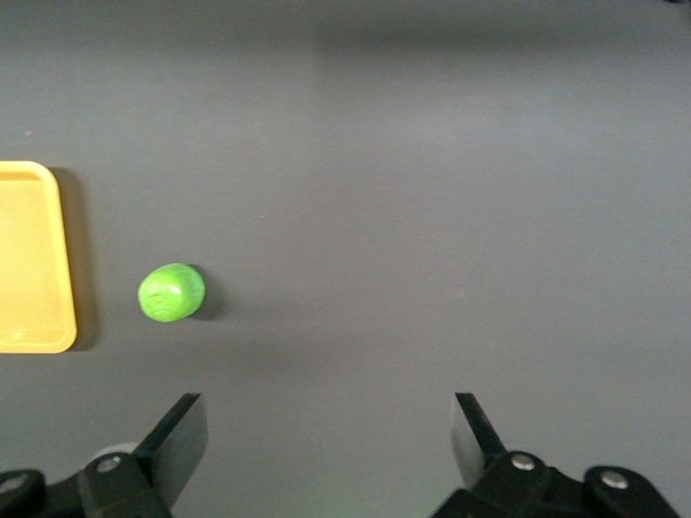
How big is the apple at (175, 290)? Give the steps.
Physical size ≈ 8.5 cm
Edges: (139, 304), (204, 281)
Size in pixels = √((204 − 139)² + (304 − 281)²) = 69 px
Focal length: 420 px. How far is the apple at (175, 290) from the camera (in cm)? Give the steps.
Distance from the camera = focal length × physical size / size in pixels = 420 × 8.5 / 69 = 51.7 cm
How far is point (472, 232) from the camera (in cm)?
55.8
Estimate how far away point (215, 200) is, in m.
0.565
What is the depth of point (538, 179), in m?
0.542
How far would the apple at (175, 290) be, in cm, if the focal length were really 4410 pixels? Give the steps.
Distance from the camera = focal length × physical size / size in pixels = 4410 × 8.5 / 69 = 543.3 cm
